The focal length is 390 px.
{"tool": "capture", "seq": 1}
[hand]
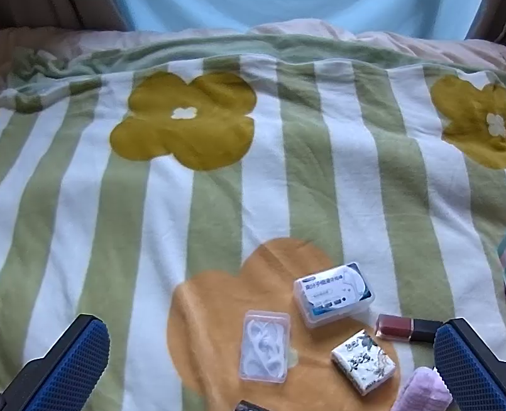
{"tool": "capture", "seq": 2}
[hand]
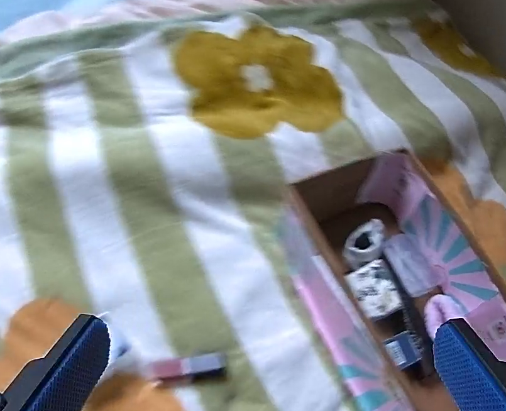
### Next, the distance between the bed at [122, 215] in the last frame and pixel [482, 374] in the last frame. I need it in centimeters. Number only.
44.6

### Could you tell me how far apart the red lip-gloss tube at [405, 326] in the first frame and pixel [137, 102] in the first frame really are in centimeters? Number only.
59.7

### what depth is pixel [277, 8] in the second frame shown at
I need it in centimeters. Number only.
69.5

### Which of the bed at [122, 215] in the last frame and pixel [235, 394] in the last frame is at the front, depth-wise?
pixel [235, 394] in the last frame

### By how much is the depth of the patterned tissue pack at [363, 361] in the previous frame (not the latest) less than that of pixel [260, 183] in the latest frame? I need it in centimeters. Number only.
11.1

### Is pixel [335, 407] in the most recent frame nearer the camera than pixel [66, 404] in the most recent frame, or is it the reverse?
pixel [66, 404] in the most recent frame

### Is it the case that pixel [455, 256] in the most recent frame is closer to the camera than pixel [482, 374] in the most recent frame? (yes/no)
no

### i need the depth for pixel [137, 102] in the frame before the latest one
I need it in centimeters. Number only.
69.8

